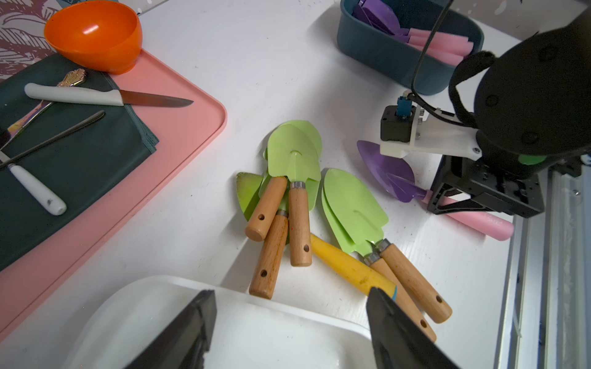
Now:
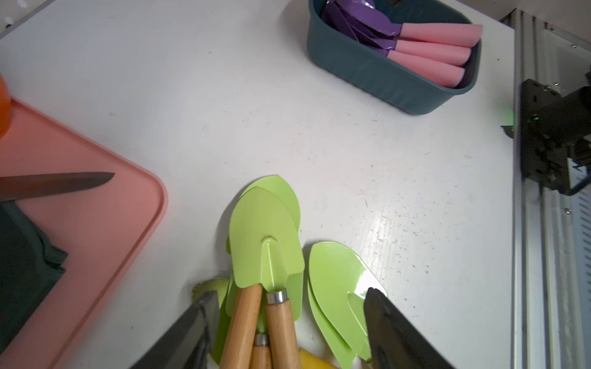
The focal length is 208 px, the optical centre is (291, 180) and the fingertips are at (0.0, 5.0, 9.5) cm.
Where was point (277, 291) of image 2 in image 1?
[298, 181]
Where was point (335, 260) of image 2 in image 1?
[345, 183]
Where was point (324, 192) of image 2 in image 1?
[343, 138]
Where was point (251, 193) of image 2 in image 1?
[285, 127]
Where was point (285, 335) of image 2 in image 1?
[301, 207]
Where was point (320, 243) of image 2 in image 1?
[335, 169]
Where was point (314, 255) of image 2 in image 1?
[329, 175]
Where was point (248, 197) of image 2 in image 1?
[283, 128]
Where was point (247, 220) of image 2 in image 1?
[281, 138]
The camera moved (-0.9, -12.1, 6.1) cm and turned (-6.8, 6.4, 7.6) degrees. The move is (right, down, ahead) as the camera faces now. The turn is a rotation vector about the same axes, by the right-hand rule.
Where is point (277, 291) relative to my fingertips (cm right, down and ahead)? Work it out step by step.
Same point in image 1: (298, 181)
Lens distortion: small
Without the rotation = (298, 181) rotated by (6.8, -6.4, -7.6) degrees = (273, 157)
Disparity in y = 157 − 291 = -134 px
Pixels from centre = 157 − 180 = -23 px
Depth = (focal length × move down − pixels from centre × move ahead) ÷ disparity = (208 × (-12.1) − (-23) × 6.1) ÷ (-134) = (-2516.8 − (-140.3)) ÷ (-134) = -2376.5 ÷ (-134) = 17.7 cm
Right of the camera ≈ -1.2 cm
Down from the camera ≈ 8.9 cm
From the fingertips = (right, down, depth) − fingertips = (-1.2, 8.9, 17.7) − (0.0, 5.0, 9.5) = (-1.2, 3.9, 8.2) cm
If I closed now, would that point be between the fingertips? no
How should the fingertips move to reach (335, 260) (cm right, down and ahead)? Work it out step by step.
Same point in image 1: (345, 183)
Lens distortion: small
Without the rotation = (345, 183) rotated by (6.8, -6.4, -7.6) degrees = (319, 153)
Disparity in y = 153 − 260 = -107 px
Pixels from centre = 153 − 180 = -27 px
Depth = (focal length × move down − pixels from centre × move ahead) ÷ disparity = (208 × (-12.1) − (-27) × 6.1) ÷ (-107) = (-2516.8 − (-164.7)) ÷ (-107) = -2352.1 ÷ (-107) = 22.0 cm
Right of the camera ≈ 4.7 cm
Down from the camera ≈ 8.1 cm
From the fingertips = (right, down, depth) − fingertips = (4.7, 8.1, 22.0) − (0.0, 5.0, 9.5) = (4.7, 3.1, 12.5) cm
If I closed now, would that point be between the fingertips? no
